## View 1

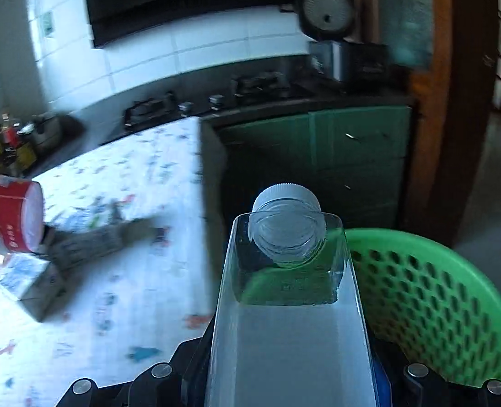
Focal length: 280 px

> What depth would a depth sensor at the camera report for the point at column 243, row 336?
The camera is 94 millimeters from the point at column 243, row 336.
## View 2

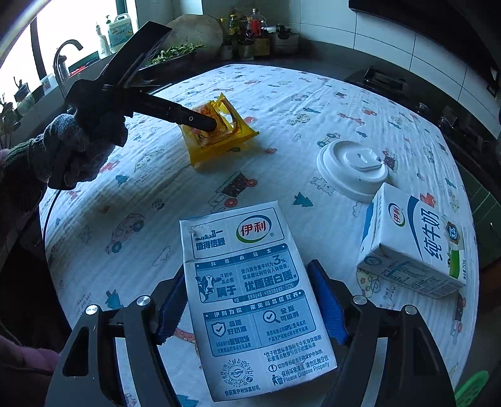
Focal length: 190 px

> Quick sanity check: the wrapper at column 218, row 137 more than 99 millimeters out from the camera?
Yes
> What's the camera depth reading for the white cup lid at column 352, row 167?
It's roughly 179 millimeters from the lens.
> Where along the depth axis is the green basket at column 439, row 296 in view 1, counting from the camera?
About 259 millimeters from the camera.
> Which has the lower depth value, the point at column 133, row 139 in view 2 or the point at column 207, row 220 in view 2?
The point at column 207, row 220 in view 2, it seems.
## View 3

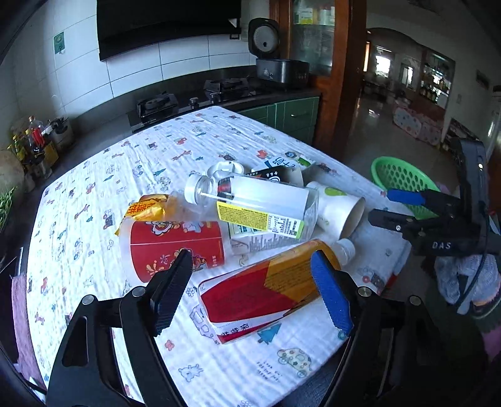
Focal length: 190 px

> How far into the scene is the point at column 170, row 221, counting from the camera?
It's 215 millimeters away.
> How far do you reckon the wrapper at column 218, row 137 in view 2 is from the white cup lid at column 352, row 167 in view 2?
Best guess: 151 millimeters.
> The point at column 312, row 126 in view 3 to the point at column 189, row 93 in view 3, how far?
Roughly 836 millimeters.
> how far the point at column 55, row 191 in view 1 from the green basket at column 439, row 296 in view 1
The distance is about 777 millimeters.
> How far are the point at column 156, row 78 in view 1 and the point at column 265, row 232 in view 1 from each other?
They're about 1310 millimeters apart.
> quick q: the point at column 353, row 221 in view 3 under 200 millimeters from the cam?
No
